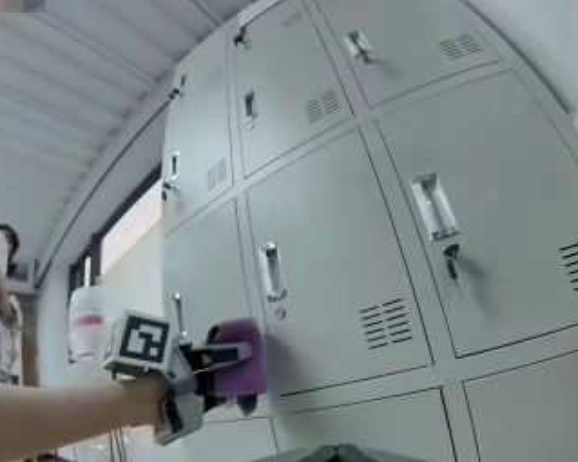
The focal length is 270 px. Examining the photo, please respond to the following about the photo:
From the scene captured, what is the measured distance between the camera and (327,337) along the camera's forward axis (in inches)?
15.27

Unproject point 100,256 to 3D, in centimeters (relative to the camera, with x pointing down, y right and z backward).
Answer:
(19.0, -231.7, -314.7)

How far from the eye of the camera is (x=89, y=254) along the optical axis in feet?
10.910

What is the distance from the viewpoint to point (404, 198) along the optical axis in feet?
1.301

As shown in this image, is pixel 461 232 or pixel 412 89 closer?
pixel 461 232

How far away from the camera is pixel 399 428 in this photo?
280 mm

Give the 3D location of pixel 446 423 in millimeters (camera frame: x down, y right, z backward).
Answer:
(234, 199, -250)

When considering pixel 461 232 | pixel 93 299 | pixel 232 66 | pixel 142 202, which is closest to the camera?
pixel 461 232

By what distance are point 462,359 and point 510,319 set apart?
7.9 centimetres

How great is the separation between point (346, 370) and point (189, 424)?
23.0 cm

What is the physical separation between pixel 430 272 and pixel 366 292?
0.095m

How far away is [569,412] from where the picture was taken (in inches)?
6.73

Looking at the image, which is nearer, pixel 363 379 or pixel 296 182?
pixel 363 379

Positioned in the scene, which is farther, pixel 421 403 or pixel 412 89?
pixel 412 89

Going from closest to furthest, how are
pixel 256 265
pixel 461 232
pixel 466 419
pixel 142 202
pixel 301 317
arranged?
pixel 466 419
pixel 461 232
pixel 301 317
pixel 256 265
pixel 142 202

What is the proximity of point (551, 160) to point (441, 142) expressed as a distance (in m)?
0.165

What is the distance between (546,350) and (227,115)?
83.4cm

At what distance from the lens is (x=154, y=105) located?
219.4 centimetres

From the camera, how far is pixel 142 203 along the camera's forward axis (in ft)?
8.948

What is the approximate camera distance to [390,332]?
338 millimetres

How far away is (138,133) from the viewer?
2361mm

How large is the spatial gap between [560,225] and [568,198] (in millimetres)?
43

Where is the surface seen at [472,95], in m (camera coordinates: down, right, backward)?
(-0.243, 0.284, -0.395)
